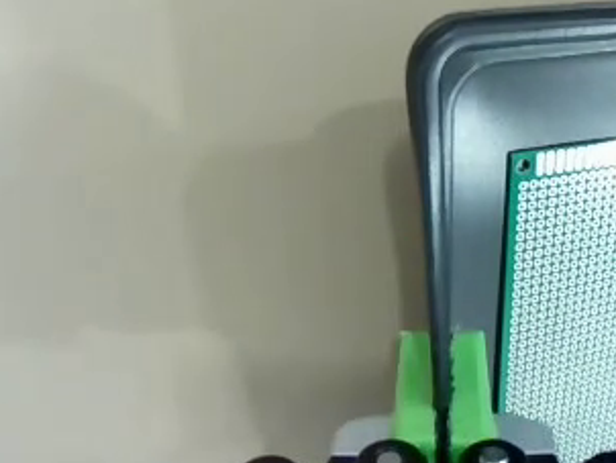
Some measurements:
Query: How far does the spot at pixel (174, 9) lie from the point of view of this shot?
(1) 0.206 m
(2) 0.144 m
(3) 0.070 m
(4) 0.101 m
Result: (2)
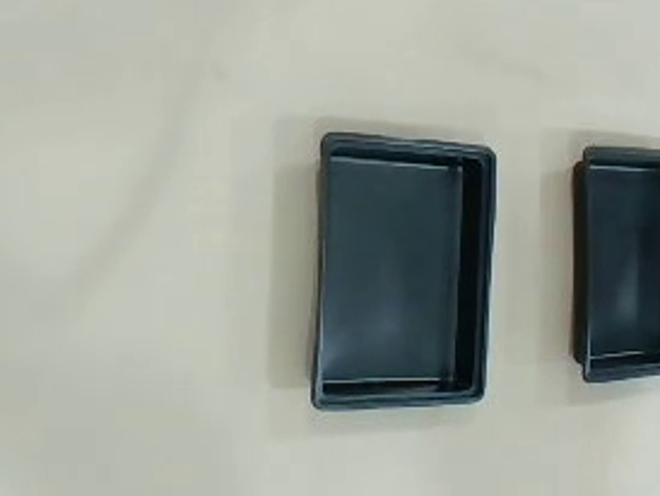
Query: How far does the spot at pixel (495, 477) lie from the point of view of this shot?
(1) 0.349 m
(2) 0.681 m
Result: (2)
